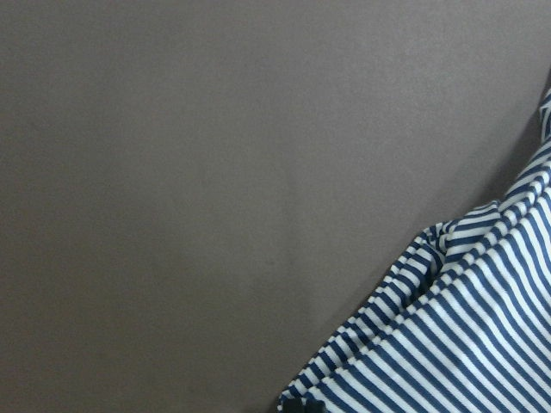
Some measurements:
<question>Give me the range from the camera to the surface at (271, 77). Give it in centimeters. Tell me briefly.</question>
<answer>The depth of the surface at (271, 77) is 18.2 centimeters.</answer>
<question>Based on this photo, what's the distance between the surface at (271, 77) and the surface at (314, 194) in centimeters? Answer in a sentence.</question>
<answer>The surface at (271, 77) and the surface at (314, 194) sit about 5.7 centimeters from each other.</answer>
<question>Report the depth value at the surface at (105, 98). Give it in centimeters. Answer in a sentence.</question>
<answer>The range from the camera to the surface at (105, 98) is 16.7 centimeters.</answer>
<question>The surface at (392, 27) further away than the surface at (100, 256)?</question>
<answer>Yes</answer>
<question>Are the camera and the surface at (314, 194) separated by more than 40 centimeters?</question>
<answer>No</answer>
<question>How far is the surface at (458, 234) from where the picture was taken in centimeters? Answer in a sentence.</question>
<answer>Looking through the camera, the surface at (458, 234) is about 17.5 centimeters away.</answer>
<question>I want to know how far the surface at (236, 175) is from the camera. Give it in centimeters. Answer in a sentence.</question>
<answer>The picture puts the surface at (236, 175) at a depth of 17.4 centimeters.</answer>
